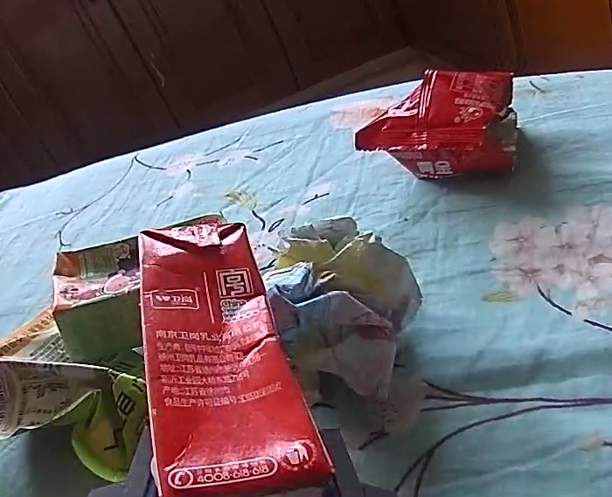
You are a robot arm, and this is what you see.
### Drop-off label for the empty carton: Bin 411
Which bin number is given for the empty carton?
The empty carton goes in Bin 411.

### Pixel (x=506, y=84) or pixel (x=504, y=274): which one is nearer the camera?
Pixel (x=504, y=274)

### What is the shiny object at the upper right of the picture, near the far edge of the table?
A crumpled red wrapper

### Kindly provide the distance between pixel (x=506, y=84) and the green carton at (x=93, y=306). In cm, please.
22.2 cm

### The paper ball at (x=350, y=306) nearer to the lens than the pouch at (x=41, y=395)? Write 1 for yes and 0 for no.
1

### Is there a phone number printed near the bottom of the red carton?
Yes, there is.

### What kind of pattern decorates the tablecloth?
Pink blossoms on branches

